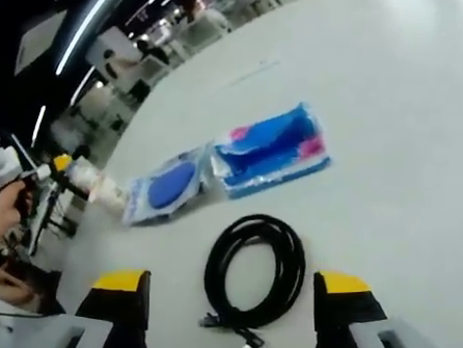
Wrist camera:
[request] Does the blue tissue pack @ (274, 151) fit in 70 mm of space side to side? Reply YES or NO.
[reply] NO
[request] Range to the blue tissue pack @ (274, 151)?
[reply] About 25.0 cm.
